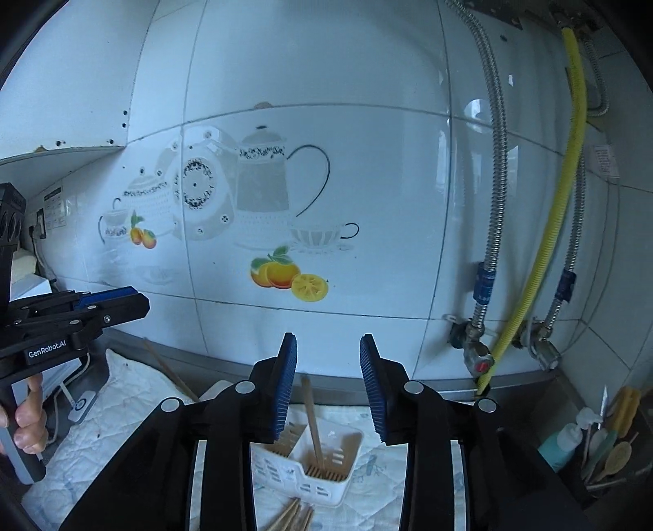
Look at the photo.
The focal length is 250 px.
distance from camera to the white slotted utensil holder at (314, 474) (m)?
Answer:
0.209 m
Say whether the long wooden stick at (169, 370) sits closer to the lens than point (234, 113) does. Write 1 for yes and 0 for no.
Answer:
0
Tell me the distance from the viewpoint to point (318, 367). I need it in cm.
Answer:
35.2 cm
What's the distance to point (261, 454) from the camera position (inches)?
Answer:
8.3 in
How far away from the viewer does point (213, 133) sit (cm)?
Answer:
24.8 cm
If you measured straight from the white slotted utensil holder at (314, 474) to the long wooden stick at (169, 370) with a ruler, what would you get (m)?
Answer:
0.318 m
